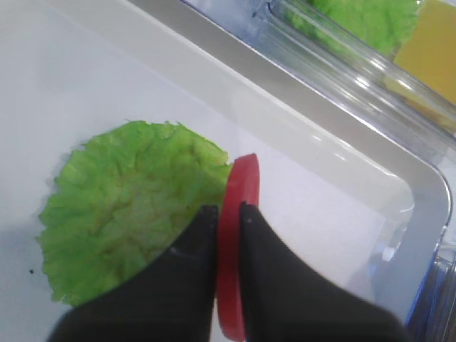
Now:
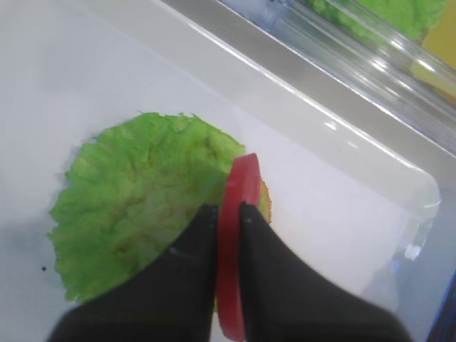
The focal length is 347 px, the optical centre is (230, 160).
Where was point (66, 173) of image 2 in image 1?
[55, 178]
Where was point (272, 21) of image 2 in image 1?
[255, 35]
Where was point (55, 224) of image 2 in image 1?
[44, 228]
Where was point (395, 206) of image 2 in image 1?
[371, 211]
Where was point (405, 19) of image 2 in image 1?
[379, 34]
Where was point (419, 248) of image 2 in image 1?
[394, 250]
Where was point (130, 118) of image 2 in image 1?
[117, 126]
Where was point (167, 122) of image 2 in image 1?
[154, 130]
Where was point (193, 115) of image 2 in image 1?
[178, 123]
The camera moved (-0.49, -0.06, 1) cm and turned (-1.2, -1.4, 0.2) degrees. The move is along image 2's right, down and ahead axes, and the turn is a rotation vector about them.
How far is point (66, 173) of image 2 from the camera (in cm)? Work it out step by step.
Match in image 1: (55, 178)
Lens distortion: small
Without the rotation = (55, 178) rotated by (1.2, 1.4, -0.2) degrees = (66, 171)
Disparity in y = 171 - 173 = -2 px, too small to triangulate
Estimated depth: about 19.0 cm
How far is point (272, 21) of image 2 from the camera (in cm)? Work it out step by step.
Match in image 1: (255, 35)
Lens distortion: small
Without the rotation = (255, 35) rotated by (1.2, 1.4, -0.2) degrees = (263, 26)
Disparity in x = 263 - 272 = -9 px, too small to triangulate
Estimated depth: about 23.4 cm
